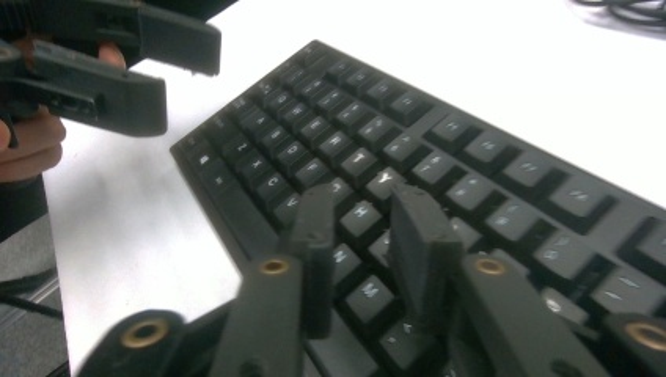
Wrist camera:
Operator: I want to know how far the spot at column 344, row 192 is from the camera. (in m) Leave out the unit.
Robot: 0.153
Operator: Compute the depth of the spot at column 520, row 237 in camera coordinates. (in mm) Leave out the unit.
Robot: 118
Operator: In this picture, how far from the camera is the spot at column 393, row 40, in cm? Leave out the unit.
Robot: 24.9
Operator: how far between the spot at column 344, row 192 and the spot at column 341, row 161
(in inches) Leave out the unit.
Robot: 0.8
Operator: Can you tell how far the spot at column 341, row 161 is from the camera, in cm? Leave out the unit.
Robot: 16.8
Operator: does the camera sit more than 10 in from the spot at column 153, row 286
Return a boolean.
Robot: false
